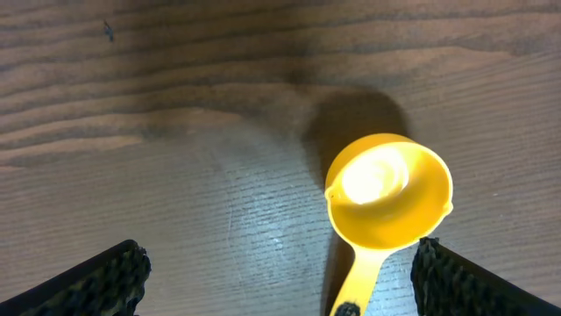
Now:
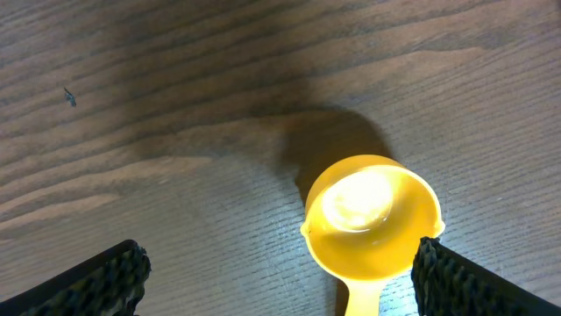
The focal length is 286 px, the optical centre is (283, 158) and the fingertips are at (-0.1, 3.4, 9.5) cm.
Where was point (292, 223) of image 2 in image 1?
[307, 191]
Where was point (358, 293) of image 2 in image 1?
[363, 260]
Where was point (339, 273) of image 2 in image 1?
[350, 240]
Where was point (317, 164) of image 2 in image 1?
[343, 137]
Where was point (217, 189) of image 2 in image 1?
[242, 147]
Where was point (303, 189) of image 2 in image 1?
[326, 158]
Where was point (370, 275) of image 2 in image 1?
[377, 245]
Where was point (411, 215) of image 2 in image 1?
[423, 194]
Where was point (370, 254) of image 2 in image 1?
[380, 227]
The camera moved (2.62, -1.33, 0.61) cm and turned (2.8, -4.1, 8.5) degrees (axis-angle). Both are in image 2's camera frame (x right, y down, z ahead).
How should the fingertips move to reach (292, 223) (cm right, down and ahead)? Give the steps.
In image 1: (307, 191)
Lens distortion: small
With the camera's turn undone = (307, 191) rotated by (-2.8, 4.1, -8.5) degrees = (334, 200)
Parallax in x = 334 − 292 = 42 px
Pixels from centre = 334 − 283 = 51 px
Depth = (focal length × move right − pixels from centre × move ahead) ÷ parallax = (286 × 2.62 − 51 × 0.61) ÷ 42 = (749.32 − 31.11) ÷ 42 = 718.21 ÷ 42 = 17.1 cm
Right of the camera = (x − centre x) × depth ÷ focal length = (292 − 283) × 17.1 ÷ 286 = 0.5 cm
Down from the camera = (y − centre y) × depth ÷ focal length = (223 − 158) × 17.1 ÷ 286 = 3.9 cm
Offset = (right, down, depth) − fingertips = (0.5, 3.9, 17.1) − (-0.1, 3.4, 9.5) = (0.6, 0.5, 7.6) cm
If I closed now, would that point be between the fingertips? no
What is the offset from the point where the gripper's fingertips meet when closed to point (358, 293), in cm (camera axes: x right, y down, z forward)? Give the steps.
In image 1: (363, 260)
Lens distortion: small
With the camera's turn undone = (363, 260) rotated by (-2.8, 4.1, -8.5) degrees = (403, 264)
Parallax in x = 403 − 358 = 45 px
Pixels from centre = 403 − 283 = 120 px
Depth = (focal length × move right − pixels from centre × move ahead) ÷ parallax = (286 × 2.62 − 120 × 0.61) ÷ 45 = (749.32 − 73.2) ÷ 45 = 676.12 ÷ 45 = 15.0 cm
Right of the camera = (x − centre x) × depth ÷ focal length = (358 − 283) × 15.0 ÷ 286 = 3.9 cm
Down from the camera = (y − centre y) × depth ÷ focal length = (293 − 158) × 15.0 ÷ 286 = 7.1 cm
Offset = (right, down, depth) − fingertips = (3.9, 7.1, 15.0) − (-0.1, 3.4, 9.5) = (4.0, 3.7, 5.5) cm
If I closed now, would that point be between the fingertips? no
